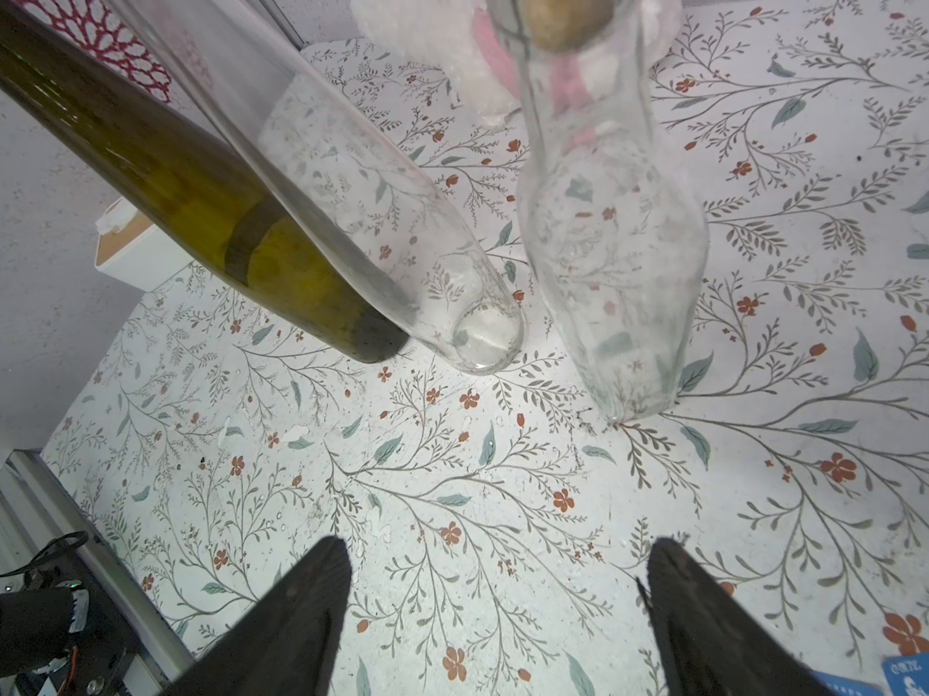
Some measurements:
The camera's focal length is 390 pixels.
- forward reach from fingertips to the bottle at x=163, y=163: 15.4 centimetres
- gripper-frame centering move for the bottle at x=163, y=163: Left: 17.5 centimetres, up: 7.4 centimetres
